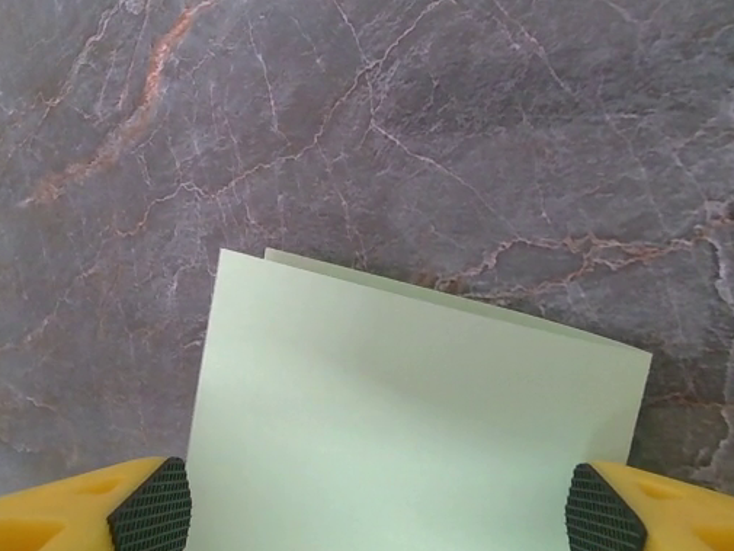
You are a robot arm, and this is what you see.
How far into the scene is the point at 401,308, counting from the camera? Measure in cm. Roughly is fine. 12 centimeters
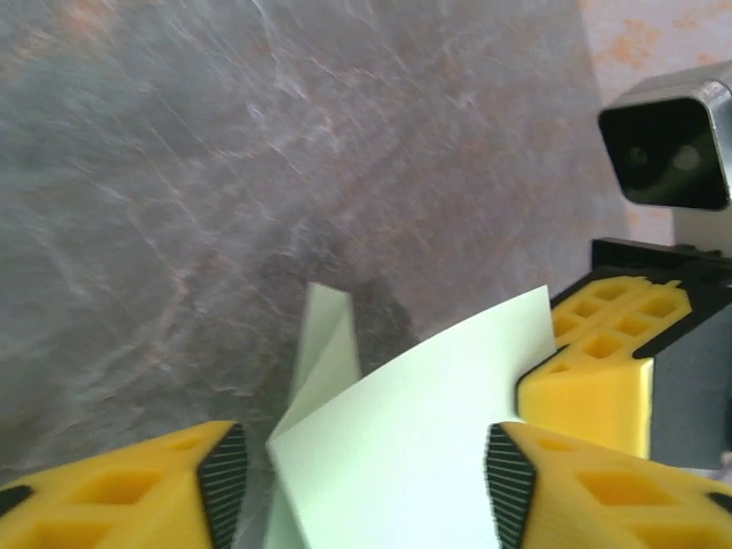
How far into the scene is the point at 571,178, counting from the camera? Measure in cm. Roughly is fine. 40 centimeters
